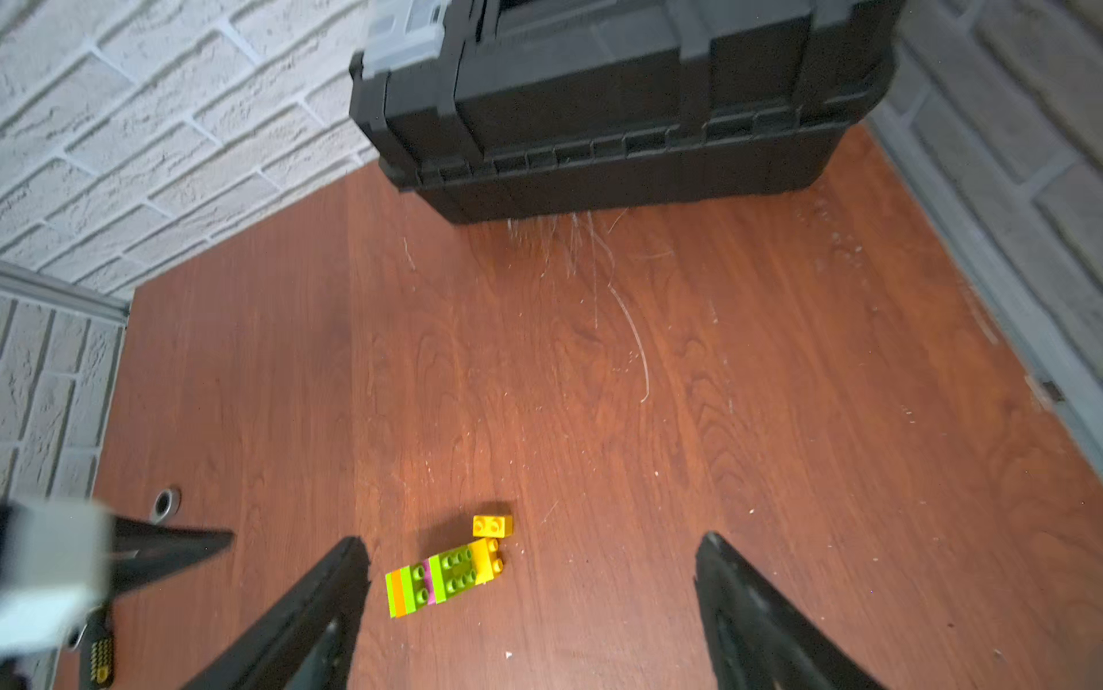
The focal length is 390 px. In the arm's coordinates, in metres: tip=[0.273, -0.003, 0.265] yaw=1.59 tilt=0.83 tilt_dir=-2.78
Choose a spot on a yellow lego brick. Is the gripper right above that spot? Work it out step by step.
Yellow lego brick: at (484, 549)
Spot straight below the gripper: (641, 497)
Offset right in the image ≈ -0.140 m
Offset up in the image ≈ -0.044 m
Image right, in the arm's axes = (cos(yaw), sin(yaw)) = (cos(1.59), sin(1.59)) = (-0.019, 1.000)
Image up, in the arm's axes = (-sin(yaw), cos(yaw)) = (-1.000, -0.019)
Move = offset right × image right + offset up × image up = -0.140 × (-0.019, 1.000) + (-0.044) × (-1.000, -0.019) = (0.047, -0.139) m
Goal = tip + move = (0.273, -0.003) + (0.047, -0.139) = (0.320, -0.142) m
Length of the move = √(0.047² + (-0.139)²) = 0.147 m
Lined up (within 0.02 m)? 0.147 ≥ 0.02, so no
